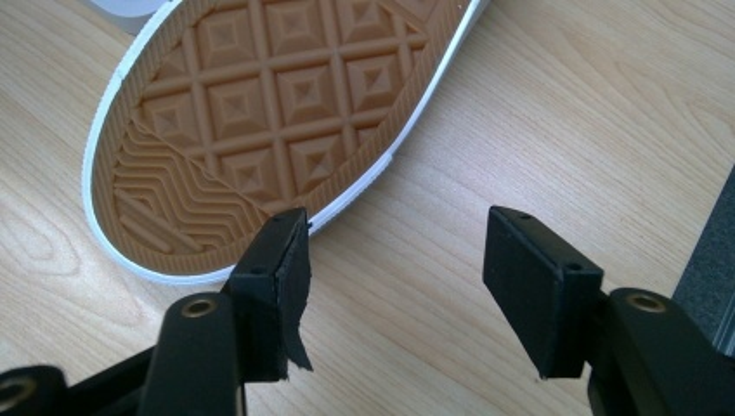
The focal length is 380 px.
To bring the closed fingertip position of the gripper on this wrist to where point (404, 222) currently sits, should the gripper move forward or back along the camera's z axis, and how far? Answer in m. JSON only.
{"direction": "forward", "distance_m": 0.060}

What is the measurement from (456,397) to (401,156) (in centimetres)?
10.8

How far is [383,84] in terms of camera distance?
0.429ft

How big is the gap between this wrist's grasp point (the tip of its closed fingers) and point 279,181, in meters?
0.045

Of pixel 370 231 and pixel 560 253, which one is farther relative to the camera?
pixel 370 231

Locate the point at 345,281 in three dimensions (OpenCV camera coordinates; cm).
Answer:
(-0.9, 3.2, 16.4)

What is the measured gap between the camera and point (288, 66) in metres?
0.128

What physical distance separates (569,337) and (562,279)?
0.012 meters

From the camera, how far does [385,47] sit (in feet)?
0.430

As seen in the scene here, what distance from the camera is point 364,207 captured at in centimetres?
17.3

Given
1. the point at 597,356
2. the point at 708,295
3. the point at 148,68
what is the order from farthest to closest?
the point at 708,295 > the point at 148,68 > the point at 597,356

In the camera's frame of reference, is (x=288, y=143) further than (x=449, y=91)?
No

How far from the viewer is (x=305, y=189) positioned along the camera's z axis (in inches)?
5.11

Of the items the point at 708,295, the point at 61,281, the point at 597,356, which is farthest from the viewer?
the point at 708,295

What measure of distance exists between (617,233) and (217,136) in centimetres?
17.8

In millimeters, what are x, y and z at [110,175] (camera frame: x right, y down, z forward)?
(-89, -11, 130)

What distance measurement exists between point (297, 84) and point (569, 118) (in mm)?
139

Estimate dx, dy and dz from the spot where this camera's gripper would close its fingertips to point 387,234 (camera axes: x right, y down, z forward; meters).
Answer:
(0.000, 0.006, 0.058)

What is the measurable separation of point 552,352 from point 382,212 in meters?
0.106

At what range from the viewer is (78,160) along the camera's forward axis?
17.4 centimetres

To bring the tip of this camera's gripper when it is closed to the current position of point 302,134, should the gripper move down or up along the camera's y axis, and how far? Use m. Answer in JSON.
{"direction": "up", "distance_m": 0.032}

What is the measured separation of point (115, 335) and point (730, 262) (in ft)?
3.851

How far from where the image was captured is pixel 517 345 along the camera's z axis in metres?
0.160

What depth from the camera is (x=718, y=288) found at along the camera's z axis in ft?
2.764

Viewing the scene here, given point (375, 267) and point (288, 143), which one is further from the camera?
point (375, 267)

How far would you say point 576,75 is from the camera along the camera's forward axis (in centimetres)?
19.5

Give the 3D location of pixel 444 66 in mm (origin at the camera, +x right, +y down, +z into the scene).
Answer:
(28, -50, 134)
